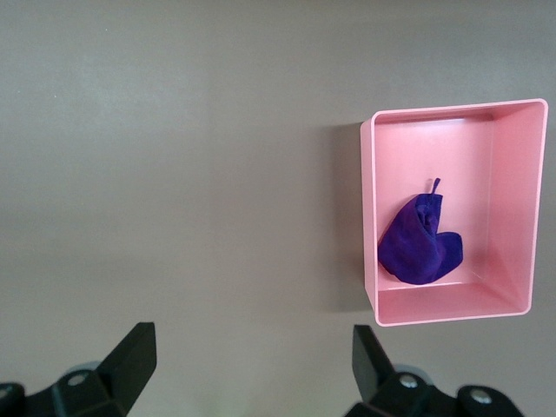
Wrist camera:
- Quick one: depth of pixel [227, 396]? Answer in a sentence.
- Seen from the camera, pixel [227, 396] lies at a depth of 0.651 m.
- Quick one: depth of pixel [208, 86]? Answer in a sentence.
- Seen from the camera, pixel [208, 86] lies at a depth of 0.535 m.
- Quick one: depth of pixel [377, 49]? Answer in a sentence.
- Seen from the camera, pixel [377, 49] lies at a depth of 0.527 m.
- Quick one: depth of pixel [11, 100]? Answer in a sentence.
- Seen from the camera, pixel [11, 100] lies at a depth of 0.536 m.
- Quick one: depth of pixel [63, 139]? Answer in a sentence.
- Seen from the camera, pixel [63, 139] lies at a depth of 0.549 m.
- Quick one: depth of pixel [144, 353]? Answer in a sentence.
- Seen from the camera, pixel [144, 353] lies at a depth of 0.138 m.
